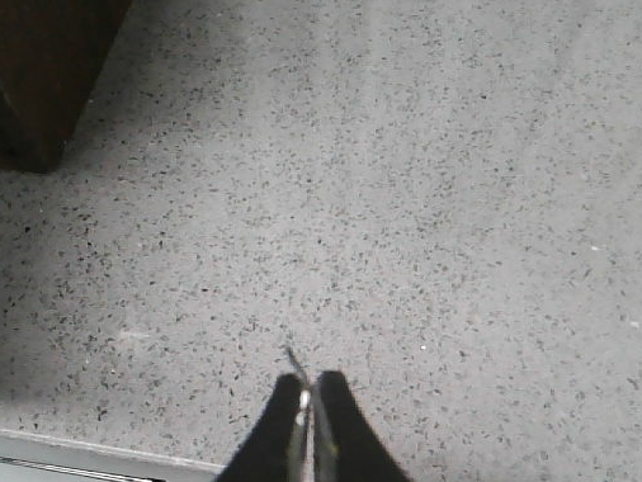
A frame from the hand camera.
Question: Need depth of the spot at x=543, y=78 from the camera. [cm] Number only.
Answer: 34.5

Question: Find the real distance, not the image one, between the spot at x=593, y=403 and the spot at x=305, y=72. [cm] Number only.
Answer: 22.0

Question: Let me know the depth of the spot at x=168, y=217. [cm] Number only.
Answer: 29.5

Question: How far does the spot at x=305, y=72 lie from the point of view of this shot in cm? Number only.
Answer: 34.7

Question: Can you measure the spot at x=168, y=217 to the spot at x=547, y=250 in cm? Number only.
Answer: 17.8

Question: Who is nearer to the camera, the spot at x=118, y=228 or the spot at x=593, y=403?
Answer: spot at x=593, y=403

Question: camera to the spot at x=547, y=250 distance pls
[cm] Number only.
Answer: 28.8

